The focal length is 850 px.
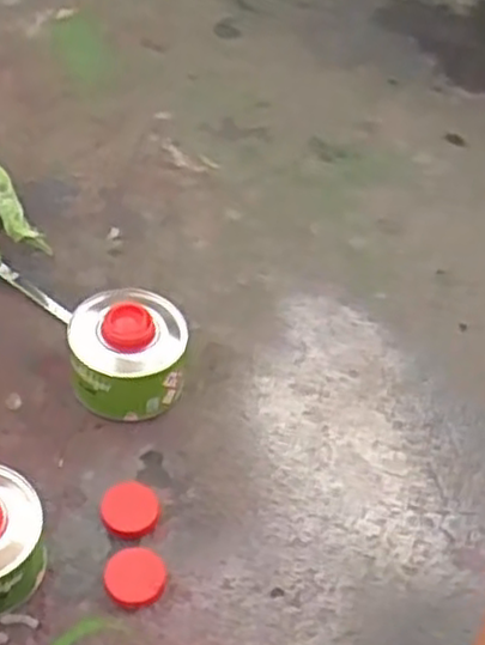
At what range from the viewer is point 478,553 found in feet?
2.232

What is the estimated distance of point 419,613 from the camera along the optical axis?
64.1 centimetres

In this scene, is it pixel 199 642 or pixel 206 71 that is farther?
pixel 206 71

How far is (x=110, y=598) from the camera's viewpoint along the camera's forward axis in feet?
2.013

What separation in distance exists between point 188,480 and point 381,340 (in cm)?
25.6

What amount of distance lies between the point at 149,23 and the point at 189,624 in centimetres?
85.7

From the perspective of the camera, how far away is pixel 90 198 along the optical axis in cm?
95.1

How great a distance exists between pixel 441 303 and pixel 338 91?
383 millimetres

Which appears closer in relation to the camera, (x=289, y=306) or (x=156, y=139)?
(x=289, y=306)

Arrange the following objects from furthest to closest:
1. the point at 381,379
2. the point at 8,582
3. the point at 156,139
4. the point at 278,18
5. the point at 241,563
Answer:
the point at 278,18, the point at 156,139, the point at 381,379, the point at 241,563, the point at 8,582

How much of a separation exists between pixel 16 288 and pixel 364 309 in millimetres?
345

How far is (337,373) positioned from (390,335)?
82 millimetres

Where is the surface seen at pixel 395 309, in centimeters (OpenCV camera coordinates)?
(15.4, -1.0, 87.4)

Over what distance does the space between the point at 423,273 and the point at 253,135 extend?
0.943 ft

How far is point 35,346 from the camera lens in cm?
78.1

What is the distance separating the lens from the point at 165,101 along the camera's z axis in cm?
107.4

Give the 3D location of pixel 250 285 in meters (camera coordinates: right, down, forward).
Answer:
(0.008, -0.035, 0.875)

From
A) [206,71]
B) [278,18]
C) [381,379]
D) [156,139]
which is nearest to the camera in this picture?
[381,379]

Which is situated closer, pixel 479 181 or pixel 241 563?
pixel 241 563

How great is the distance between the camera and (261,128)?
3.515ft

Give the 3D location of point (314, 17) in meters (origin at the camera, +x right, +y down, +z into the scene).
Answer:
(0.100, -0.429, 1.291)

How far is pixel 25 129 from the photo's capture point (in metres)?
1.020

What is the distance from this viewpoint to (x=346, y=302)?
34.39 inches
